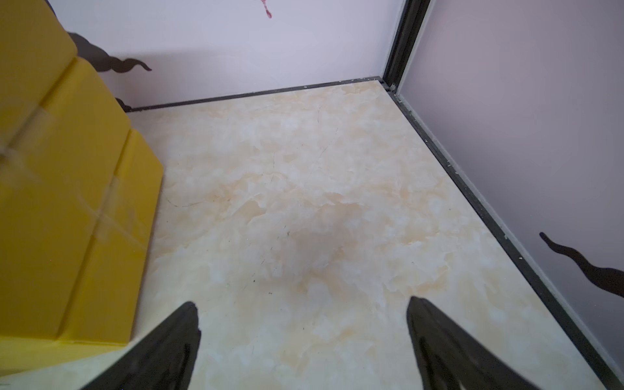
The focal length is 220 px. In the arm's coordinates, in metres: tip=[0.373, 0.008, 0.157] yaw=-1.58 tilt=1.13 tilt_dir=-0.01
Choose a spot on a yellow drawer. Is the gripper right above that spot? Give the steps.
Yellow drawer: pixel (57, 165)
Going straight down, the gripper lands at: (306, 345)
Error right in the image ~ -0.180 m
Error up in the image ~ 0.089 m
Image right, in the arm's axes = (cos(yaw), sin(yaw)) = (cos(-1.58), sin(-1.58)) = (-0.009, -1.000)
Image up, in the arm's axes = (-sin(yaw), cos(yaw)) = (1.000, -0.009)
Move = error right * image right + error up * image up = -0.180 * (-0.009, -1.000) + 0.089 * (1.000, -0.009) = (0.091, 0.179) m
Target = tip + move = (0.373, 0.008) + (0.091, 0.179) = (0.464, 0.187) m
Distance to move = sqrt(0.091**2 + 0.179**2) = 0.201 m
Lined up (within 0.02 m)? 0.201 >= 0.02, so no
